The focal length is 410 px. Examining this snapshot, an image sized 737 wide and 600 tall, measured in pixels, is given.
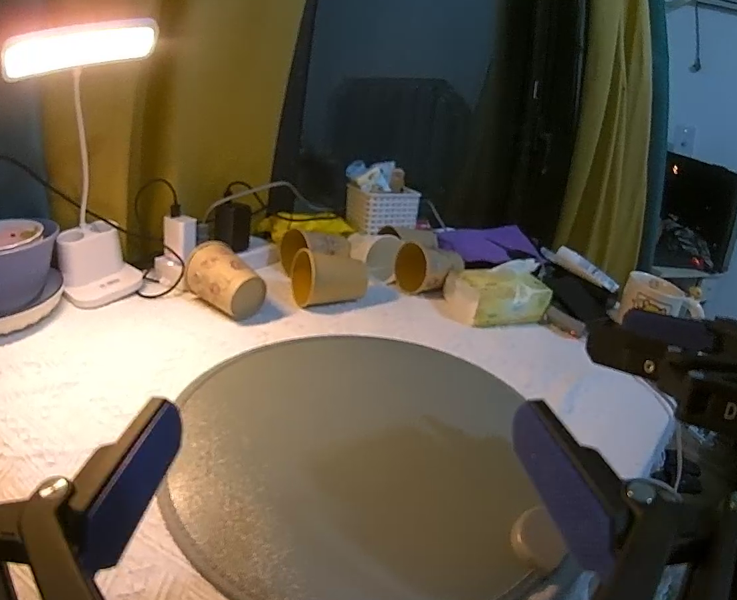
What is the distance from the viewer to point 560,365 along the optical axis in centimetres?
43.5

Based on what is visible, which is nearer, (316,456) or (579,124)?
(316,456)

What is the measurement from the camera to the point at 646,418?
350 millimetres

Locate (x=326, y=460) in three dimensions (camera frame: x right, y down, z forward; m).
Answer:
(-0.028, 0.113, 0.273)

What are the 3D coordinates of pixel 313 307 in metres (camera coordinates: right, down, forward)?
(-0.068, 0.009, 0.504)

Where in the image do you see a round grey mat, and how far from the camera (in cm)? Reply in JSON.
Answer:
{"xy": [347, 480], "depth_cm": 25.8}

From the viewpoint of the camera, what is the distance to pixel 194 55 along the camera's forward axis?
43.4 centimetres

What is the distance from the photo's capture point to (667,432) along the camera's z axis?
1.100 ft

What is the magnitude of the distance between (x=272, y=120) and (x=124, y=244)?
280mm

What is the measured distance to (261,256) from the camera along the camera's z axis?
0.600 metres

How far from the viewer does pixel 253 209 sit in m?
0.621

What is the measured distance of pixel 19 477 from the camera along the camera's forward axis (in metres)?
0.179

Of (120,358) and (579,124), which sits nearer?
(120,358)

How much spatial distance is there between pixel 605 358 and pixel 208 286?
1.296 feet

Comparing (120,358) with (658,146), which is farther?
(658,146)

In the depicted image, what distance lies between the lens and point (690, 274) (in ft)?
3.838

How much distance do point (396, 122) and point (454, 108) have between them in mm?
258

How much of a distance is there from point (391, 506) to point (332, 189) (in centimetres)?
64.8
